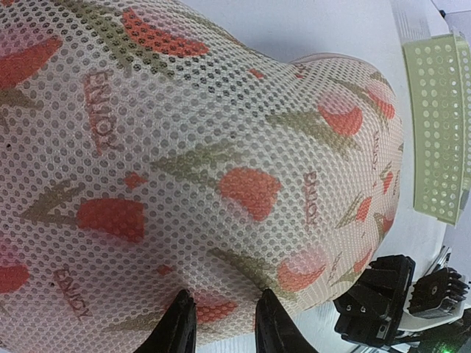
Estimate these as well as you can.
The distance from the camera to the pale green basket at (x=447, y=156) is 26.0 cm.
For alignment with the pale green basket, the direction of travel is right.
